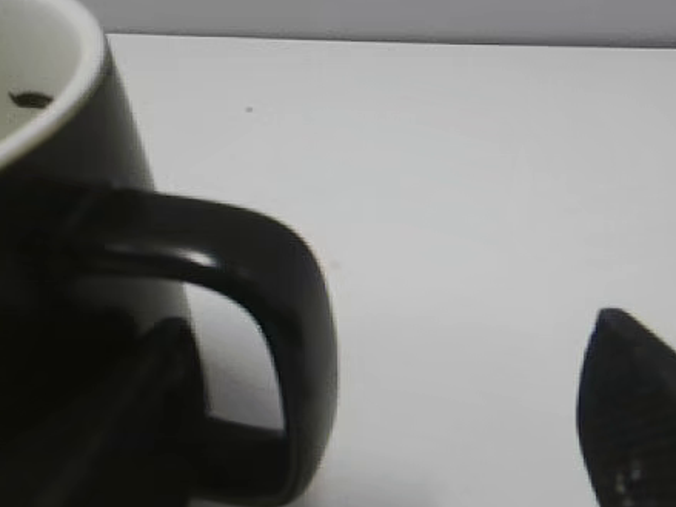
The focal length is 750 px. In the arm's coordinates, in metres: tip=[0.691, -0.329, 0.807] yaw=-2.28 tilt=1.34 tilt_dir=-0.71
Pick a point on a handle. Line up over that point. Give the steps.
Handle: at (279, 342)
Where the gripper would land: (394, 504)
Gap right in the picture ≈ -0.015 m
Gap up in the picture ≈ -0.014 m, ignoring height (the point only appears above the landing spot because of the viewpoint)
Picture right, in the arm's axes = (cos(yaw), sin(yaw)) = (cos(-2.28), sin(-2.28)) = (-0.651, -0.759)
Picture up, in the arm's axes = (-sin(yaw), cos(yaw)) = (0.759, -0.651)
Move = gap right × picture right + gap up × picture up = -0.015 × (-0.651, -0.759) + (-0.014) × (0.759, -0.651) = (-0.001, 0.020) m
Goal = tip + move = (0.691, -0.329) + (-0.001, 0.020) = (0.690, -0.309) m
Distance to move = √((-0.001)² + 0.020²) = 0.02002 m
Lined up already (within 0.02 m)? 0.02002 ≥ 0.02, so no
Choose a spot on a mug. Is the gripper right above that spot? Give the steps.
Mug: at (0, 233)
Where the gripper would land: (394, 504)
Gap right in the picture ≈ -0.045 m
Gap up in the picture ≈ -0.012 m, ignoring height (the point only appears above the landing spot because of the viewpoint)
Picture right, in the arm's axes = (cos(yaw), sin(yaw)) = (cos(-2.28), sin(-2.28)) = (-0.651, -0.759)
Picture up, in the arm's axes = (-sin(yaw), cos(yaw)) = (0.759, -0.651)
Move = gap right × picture right + gap up × picture up = -0.045 × (-0.651, -0.759) + (-0.012) × (0.759, -0.651) = (0.020, 0.042) m
Goal = tip + move = (0.691, -0.329) + (0.020, 0.042) = (0.711, -0.287) m
Distance to move = √(0.020² + 0.042²) = 0.047 m
Lined up (within 0.02 m)? 0.047 ≥ 0.02, so no
